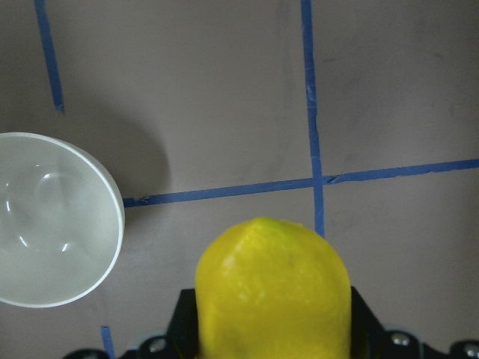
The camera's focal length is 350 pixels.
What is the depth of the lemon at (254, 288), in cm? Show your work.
Actual span ≈ 6.4 cm
Opposite edges: (195, 288), (350, 288)
Span in pixels = 350 - 195 = 155 px
Distance from the camera = focal length · actual span / span in pixels = 350 · 6.4 / 155 = 14.5 cm
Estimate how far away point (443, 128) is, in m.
0.361
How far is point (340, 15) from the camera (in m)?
0.330
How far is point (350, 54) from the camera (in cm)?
33.9
